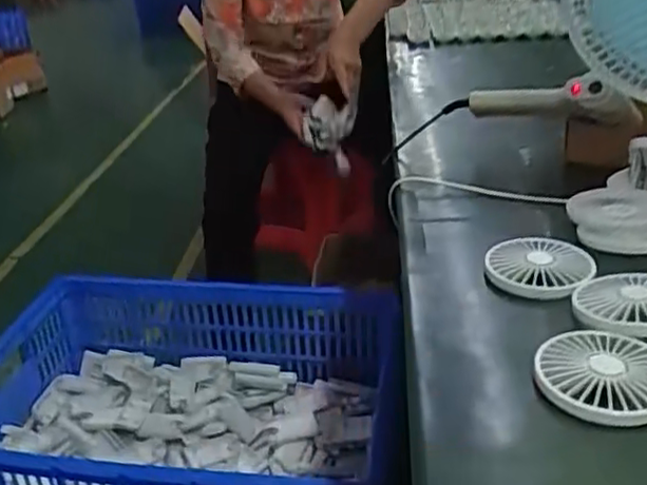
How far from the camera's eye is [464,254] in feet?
2.133

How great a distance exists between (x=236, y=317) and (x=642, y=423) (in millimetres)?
869

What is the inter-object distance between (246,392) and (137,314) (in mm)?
237

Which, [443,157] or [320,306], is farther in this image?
[320,306]

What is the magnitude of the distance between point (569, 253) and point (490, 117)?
295 mm

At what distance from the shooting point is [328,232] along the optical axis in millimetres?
1656

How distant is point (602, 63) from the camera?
0.742 meters

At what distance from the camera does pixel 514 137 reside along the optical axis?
0.886m

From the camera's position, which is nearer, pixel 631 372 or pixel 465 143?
pixel 631 372

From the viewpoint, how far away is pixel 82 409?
3.789ft

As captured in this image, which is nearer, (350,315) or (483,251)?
(483,251)

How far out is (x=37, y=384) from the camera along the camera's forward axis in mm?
1183

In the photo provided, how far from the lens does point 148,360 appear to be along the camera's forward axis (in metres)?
1.252

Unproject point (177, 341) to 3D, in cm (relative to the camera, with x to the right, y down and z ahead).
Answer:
(-26.4, 17.9, 125.6)

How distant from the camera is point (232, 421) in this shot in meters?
1.155

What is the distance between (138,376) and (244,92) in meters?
0.562

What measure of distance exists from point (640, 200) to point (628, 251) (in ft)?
0.245

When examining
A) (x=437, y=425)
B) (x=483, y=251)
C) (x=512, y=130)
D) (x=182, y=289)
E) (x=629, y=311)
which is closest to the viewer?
(x=437, y=425)

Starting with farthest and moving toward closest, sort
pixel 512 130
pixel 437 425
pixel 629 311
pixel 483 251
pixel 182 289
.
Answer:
pixel 182 289
pixel 512 130
pixel 483 251
pixel 629 311
pixel 437 425

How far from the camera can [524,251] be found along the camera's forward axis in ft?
2.044

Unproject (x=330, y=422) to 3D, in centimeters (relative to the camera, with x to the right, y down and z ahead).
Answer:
(1.2, 30.8, 119.4)

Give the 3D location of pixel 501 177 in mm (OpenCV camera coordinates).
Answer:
(238, -87, 939)

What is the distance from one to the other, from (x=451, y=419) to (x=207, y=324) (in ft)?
2.759
